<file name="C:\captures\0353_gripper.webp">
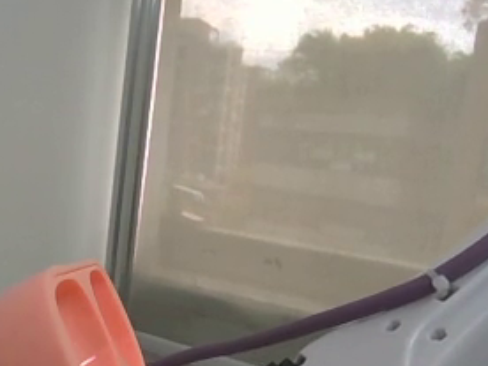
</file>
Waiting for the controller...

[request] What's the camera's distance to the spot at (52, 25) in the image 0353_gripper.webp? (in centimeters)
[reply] Looks like 90.9 centimeters.
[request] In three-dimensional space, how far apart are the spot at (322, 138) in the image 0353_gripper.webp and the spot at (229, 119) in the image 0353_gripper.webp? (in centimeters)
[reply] approx 14.2 centimeters
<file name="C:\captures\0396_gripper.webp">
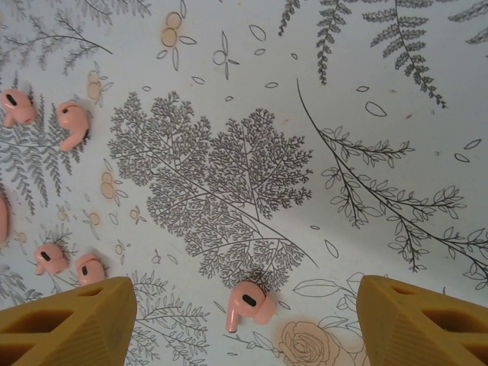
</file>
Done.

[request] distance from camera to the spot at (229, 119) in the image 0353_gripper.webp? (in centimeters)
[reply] 99.5 centimeters or so.
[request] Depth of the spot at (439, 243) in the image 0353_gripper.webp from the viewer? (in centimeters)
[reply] Looks like 86.3 centimeters.
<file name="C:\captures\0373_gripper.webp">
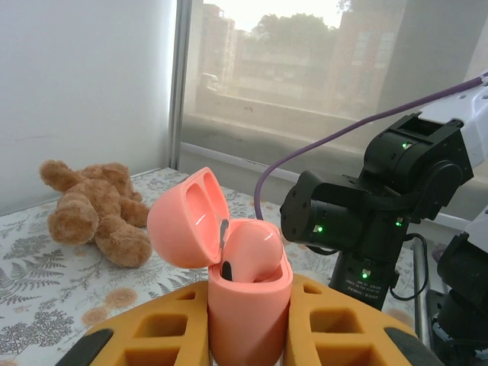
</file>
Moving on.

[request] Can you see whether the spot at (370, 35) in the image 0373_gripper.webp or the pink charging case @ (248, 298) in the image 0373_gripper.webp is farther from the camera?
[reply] The more distant is the spot at (370, 35) in the image 0373_gripper.webp.
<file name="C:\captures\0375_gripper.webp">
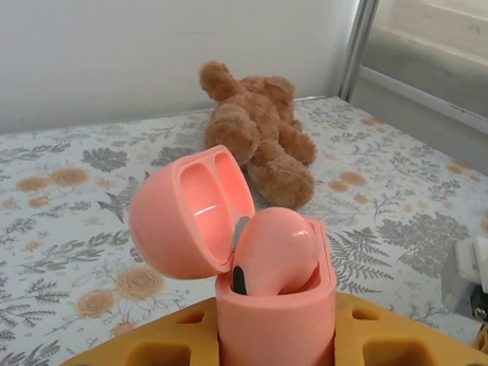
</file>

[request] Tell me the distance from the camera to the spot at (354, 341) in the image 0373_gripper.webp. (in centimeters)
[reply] Depth: 5.9 centimeters.
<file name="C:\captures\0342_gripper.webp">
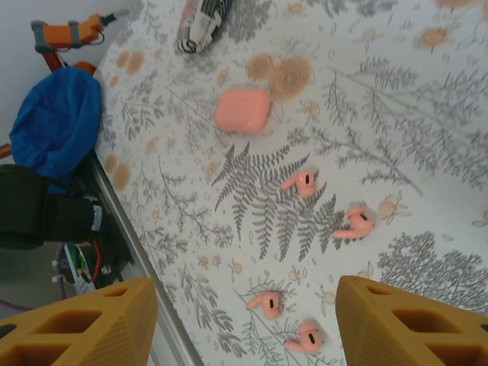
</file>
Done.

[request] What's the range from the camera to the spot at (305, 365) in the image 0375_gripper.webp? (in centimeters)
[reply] 7.0 centimeters.
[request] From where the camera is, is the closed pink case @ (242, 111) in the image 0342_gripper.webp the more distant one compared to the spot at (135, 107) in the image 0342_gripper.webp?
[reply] no
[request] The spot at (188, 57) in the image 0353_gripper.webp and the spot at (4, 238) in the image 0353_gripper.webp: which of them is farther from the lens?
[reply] the spot at (188, 57) in the image 0353_gripper.webp
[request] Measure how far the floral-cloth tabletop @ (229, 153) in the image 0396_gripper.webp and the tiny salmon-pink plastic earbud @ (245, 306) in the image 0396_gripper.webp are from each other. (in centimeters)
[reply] Straight line: 7.1 centimeters.
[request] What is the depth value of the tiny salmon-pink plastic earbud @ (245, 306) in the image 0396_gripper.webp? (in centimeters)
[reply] The depth is 13.6 centimeters.
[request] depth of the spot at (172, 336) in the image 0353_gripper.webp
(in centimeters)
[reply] It's 104.8 centimeters away.
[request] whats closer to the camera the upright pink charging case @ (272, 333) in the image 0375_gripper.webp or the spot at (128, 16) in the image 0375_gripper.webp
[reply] The closer one is the upright pink charging case @ (272, 333) in the image 0375_gripper.webp.
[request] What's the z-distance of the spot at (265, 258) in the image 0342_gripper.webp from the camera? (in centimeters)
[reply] 26.8 centimeters, roughly.
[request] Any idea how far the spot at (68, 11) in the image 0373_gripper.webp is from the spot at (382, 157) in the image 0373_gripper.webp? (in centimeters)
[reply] Around 67.7 centimeters, point to point.
